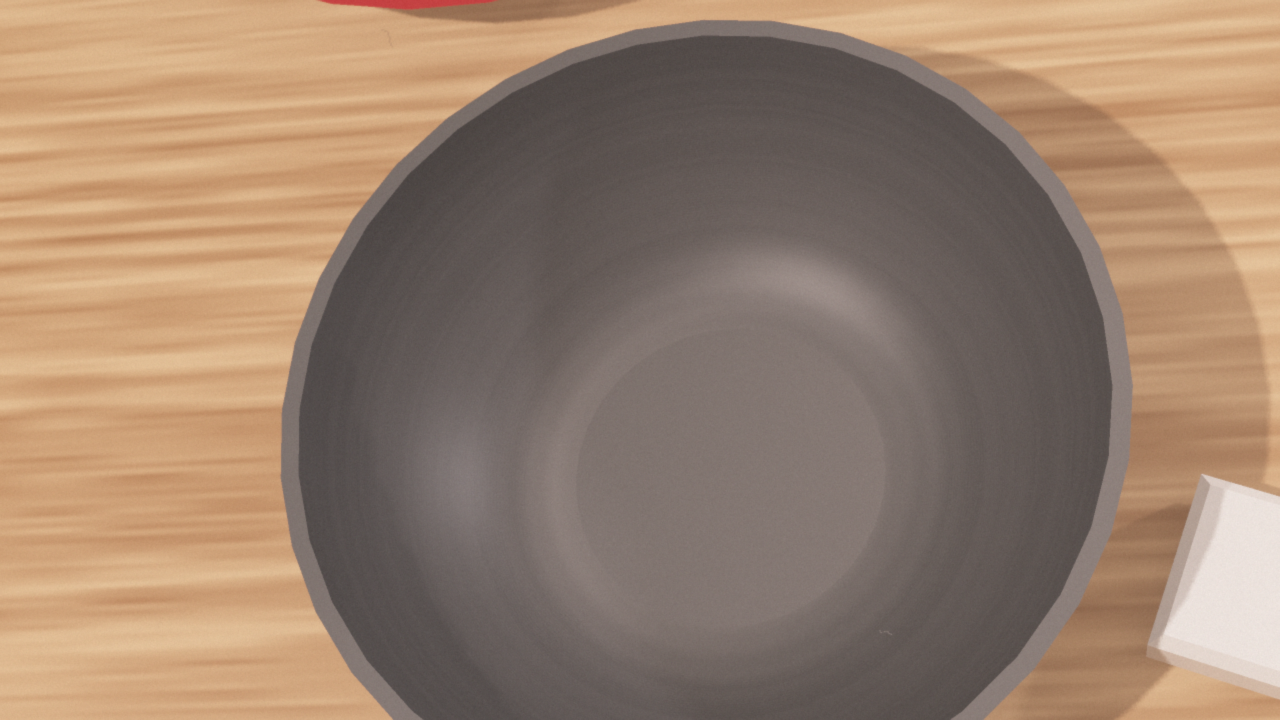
<question>how about the bowl seen at column 708, row 395, is it farther than 90cm from the camera</question>
<answer>no</answer>
<question>What's the distance between the surface at column 684, row 141 and the bowl seen at column 708, row 395, in cm?</question>
<answer>about 4.5cm</answer>
<question>Estimate how far from the lens the surface at column 489, row 537 is. I need it in cm.</question>
<answer>about 37.1cm</answer>
<question>Estimate how far from the lens the surface at column 3, row 322 is. I need it in cm.</question>
<answer>about 41.6cm</answer>
